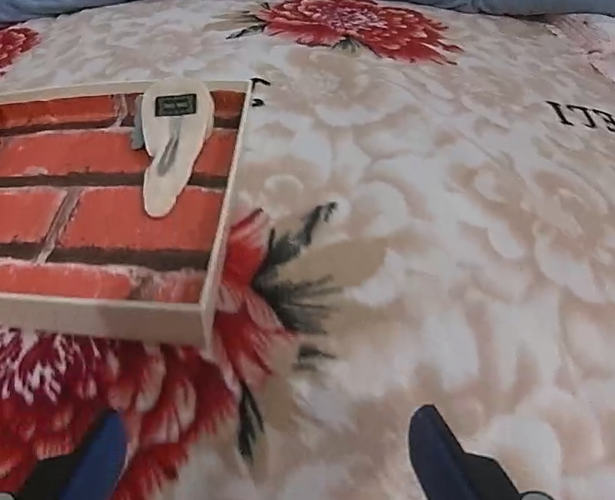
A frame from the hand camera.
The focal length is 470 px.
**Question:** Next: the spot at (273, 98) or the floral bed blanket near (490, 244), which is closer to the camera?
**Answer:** floral bed blanket near (490, 244)

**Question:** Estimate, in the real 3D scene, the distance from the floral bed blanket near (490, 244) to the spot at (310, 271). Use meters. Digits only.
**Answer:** 0.124

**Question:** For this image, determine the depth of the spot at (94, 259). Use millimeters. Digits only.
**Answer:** 268

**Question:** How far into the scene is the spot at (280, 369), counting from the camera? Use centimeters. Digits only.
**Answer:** 23.4

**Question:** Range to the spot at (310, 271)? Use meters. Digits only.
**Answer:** 0.281

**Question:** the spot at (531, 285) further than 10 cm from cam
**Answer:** Yes

